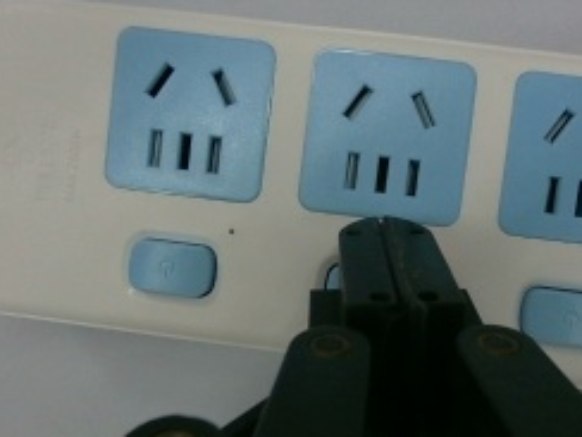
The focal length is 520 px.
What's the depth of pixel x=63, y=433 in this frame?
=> Around 15.0 cm
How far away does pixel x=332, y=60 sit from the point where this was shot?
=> Around 10.8 cm
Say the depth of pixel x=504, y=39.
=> Around 13.4 cm
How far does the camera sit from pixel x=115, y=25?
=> Around 11.4 cm
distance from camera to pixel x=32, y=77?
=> Around 11.7 cm
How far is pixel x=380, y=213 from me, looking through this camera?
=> Around 10.8 cm
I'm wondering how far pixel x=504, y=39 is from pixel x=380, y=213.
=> Around 6.6 cm
